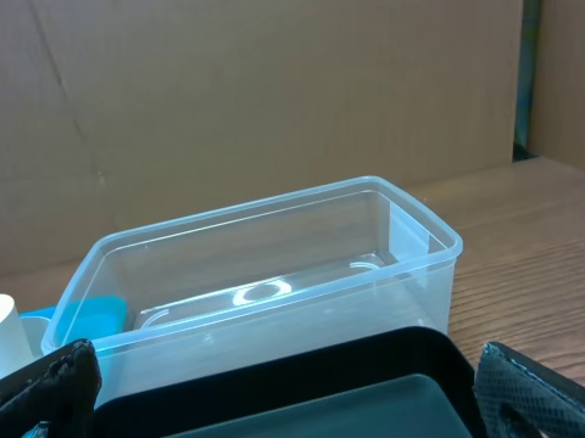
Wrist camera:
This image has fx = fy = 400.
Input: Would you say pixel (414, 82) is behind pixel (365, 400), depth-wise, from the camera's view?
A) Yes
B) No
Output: A
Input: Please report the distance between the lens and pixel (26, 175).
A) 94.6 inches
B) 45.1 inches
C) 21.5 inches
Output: C
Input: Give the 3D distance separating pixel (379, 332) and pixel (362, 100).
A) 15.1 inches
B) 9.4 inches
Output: A
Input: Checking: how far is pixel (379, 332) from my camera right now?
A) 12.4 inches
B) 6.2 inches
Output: A
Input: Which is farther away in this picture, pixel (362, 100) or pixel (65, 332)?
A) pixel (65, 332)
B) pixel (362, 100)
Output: B
